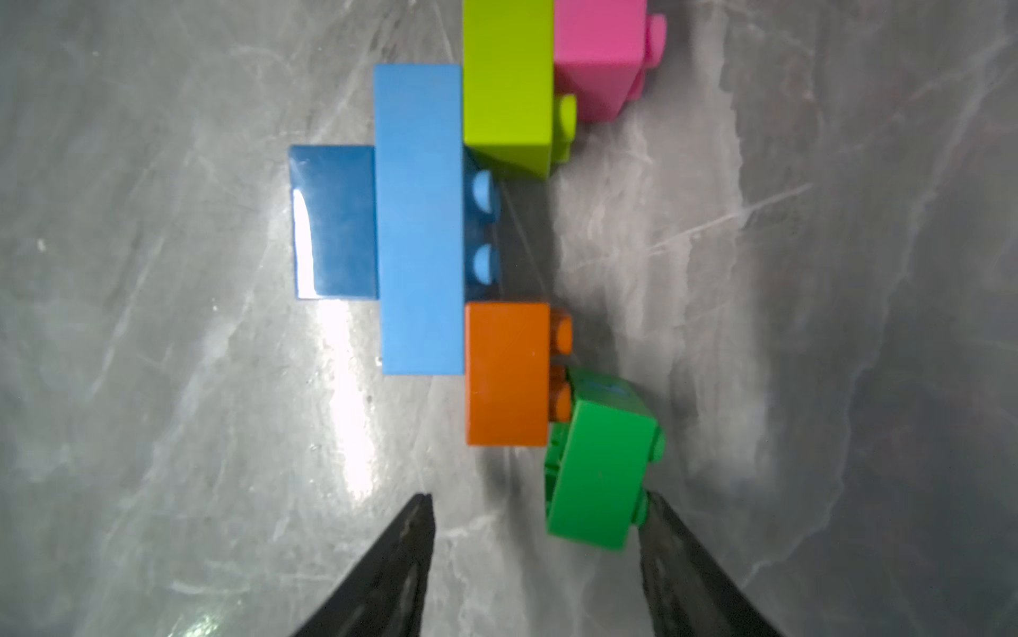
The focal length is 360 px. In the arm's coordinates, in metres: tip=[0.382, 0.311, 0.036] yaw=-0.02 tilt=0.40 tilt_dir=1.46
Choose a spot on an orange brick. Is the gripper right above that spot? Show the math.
Orange brick: at (517, 388)
Where the gripper would land: (525, 472)
Offset right in the picture ≈ -0.003 m
Offset up in the picture ≈ 0.035 m
Picture right, in the arm's axes = (cos(yaw), sin(yaw)) = (cos(-0.02), sin(-0.02)) = (1.000, -0.020)
Picture up, in the arm's axes = (-sin(yaw), cos(yaw)) = (0.020, 1.000)
Move = offset right * picture right + offset up * picture up = -0.003 * (1.000, -0.020) + 0.035 * (0.020, 1.000) = (-0.002, 0.035) m
Target = tip + move = (0.382, 0.311) + (-0.002, 0.035) = (0.380, 0.346) m
Distance to move = sqrt((-0.002)^2 + 0.035^2) = 0.035 m
Lined up (within 0.02 m)? 0.035 >= 0.02, so no
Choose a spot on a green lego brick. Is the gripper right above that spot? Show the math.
Green lego brick: at (602, 449)
Where the gripper would land: (525, 472)
Offset right in the picture ≈ 0.017 m
Offset up in the picture ≈ 0.021 m
Picture right, in the arm's axes = (cos(yaw), sin(yaw)) = (cos(-0.02), sin(-0.02)) = (1.000, -0.020)
Picture up, in the arm's axes = (-sin(yaw), cos(yaw)) = (0.020, 1.000)
Move = offset right * picture right + offset up * picture up = 0.017 * (1.000, -0.020) + 0.021 * (0.020, 1.000) = (0.017, 0.021) m
Target = tip + move = (0.382, 0.311) + (0.017, 0.021) = (0.399, 0.332) m
Distance to move = sqrt(0.017^2 + 0.021^2) = 0.027 m
Lined up (within 0.02 m)? 0.027 >= 0.02, so no
